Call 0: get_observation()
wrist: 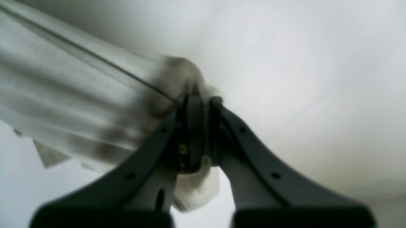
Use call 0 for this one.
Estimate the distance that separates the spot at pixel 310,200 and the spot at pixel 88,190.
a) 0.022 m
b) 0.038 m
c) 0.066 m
c) 0.066 m
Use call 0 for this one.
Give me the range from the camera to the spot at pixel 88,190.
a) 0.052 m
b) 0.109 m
a) 0.052 m
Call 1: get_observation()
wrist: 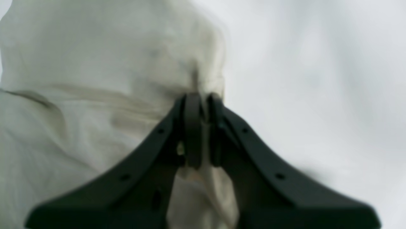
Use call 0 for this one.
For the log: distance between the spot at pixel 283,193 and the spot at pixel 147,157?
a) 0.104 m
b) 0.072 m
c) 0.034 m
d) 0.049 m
d) 0.049 m
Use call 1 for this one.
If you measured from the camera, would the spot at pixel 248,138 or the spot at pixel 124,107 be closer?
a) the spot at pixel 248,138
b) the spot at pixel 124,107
a) the spot at pixel 248,138
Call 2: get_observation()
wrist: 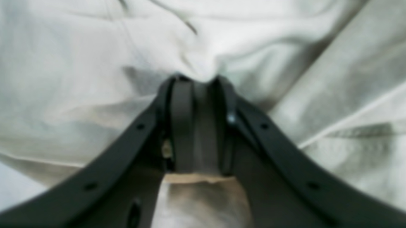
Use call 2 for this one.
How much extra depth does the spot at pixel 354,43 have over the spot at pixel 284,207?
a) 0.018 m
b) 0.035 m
b) 0.035 m
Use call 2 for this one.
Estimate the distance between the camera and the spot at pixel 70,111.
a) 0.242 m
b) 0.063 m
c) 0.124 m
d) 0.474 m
c) 0.124 m
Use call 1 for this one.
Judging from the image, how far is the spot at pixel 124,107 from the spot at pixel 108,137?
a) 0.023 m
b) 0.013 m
a) 0.023 m
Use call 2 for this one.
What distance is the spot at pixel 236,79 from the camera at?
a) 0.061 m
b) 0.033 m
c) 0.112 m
c) 0.112 m
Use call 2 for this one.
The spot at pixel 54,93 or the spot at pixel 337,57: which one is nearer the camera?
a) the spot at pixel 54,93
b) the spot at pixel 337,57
b) the spot at pixel 337,57
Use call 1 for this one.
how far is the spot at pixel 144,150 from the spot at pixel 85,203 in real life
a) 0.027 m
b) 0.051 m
a) 0.027 m
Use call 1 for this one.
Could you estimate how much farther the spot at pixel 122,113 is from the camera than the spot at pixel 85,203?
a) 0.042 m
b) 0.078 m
b) 0.078 m
